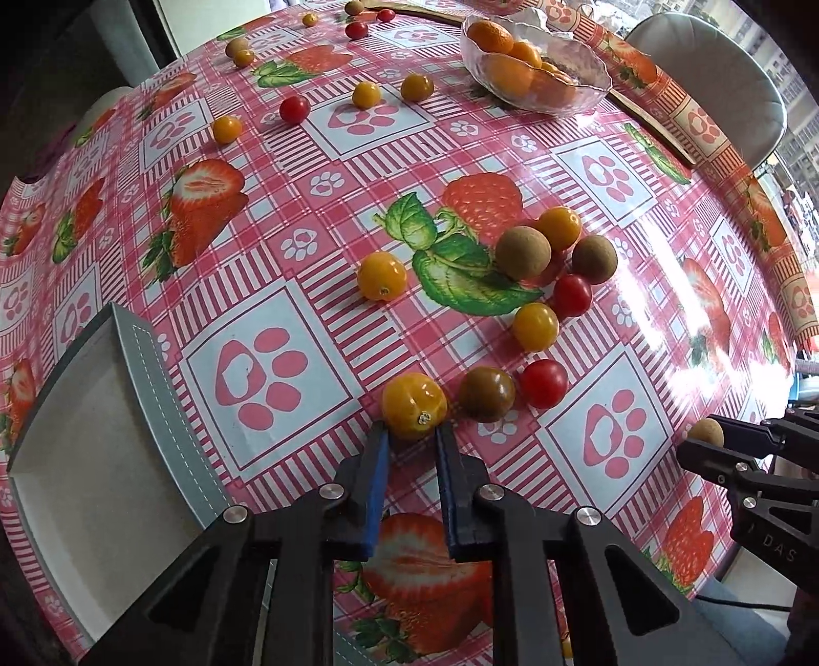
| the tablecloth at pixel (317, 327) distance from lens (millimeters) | 136 |
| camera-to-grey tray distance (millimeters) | 98 |
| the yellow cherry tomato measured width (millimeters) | 25 |
